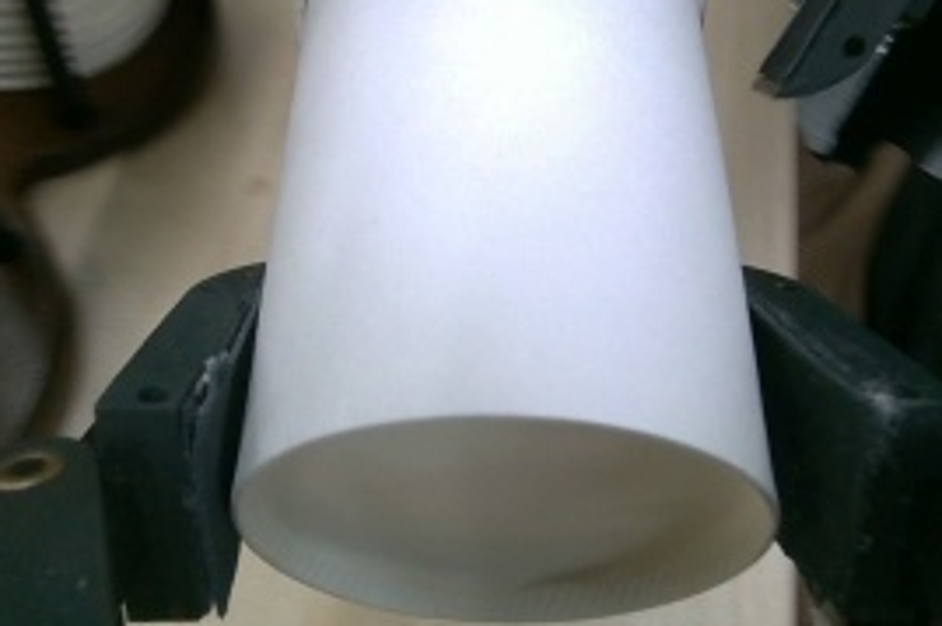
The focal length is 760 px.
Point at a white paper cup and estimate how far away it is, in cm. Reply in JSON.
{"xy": [506, 463], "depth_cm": 6.5}
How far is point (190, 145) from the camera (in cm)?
20.1
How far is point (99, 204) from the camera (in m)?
0.189
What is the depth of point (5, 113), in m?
0.182
